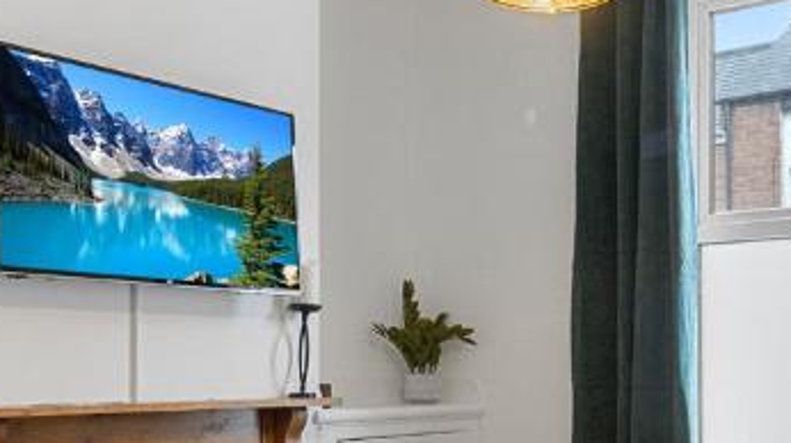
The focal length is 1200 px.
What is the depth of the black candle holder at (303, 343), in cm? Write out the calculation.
Edges: (306, 300), (304, 398)
Actual size ≈ 31.5 cm
Size in the image = √((306 - 304)² + (398 - 300)²) = 98 px
Distance from the camera = focal length × actual size / size in the image = 1200 × 31.5 / 98 = 385.7 cm
